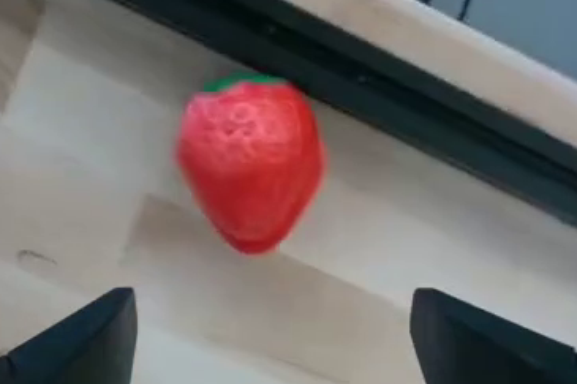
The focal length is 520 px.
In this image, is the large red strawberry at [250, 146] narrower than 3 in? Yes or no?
Yes.
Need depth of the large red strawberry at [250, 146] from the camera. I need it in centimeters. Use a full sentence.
Looking through the camera, the large red strawberry at [250, 146] is about 13.6 cm away.
